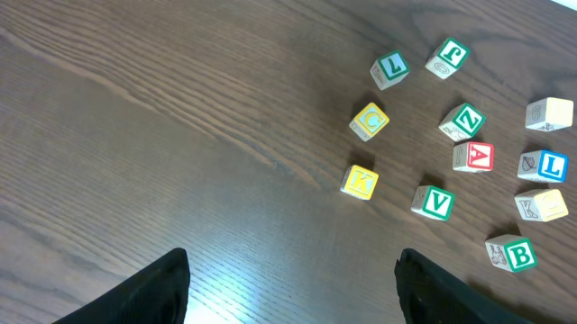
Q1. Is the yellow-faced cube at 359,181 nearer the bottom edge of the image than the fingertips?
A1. nope

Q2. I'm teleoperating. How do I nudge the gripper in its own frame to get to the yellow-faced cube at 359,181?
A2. right 7.4 centimetres, then down 8.7 centimetres, then forward 20.7 centimetres

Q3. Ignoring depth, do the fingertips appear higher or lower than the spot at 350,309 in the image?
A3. higher

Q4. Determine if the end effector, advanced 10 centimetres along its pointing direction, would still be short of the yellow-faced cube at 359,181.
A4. yep

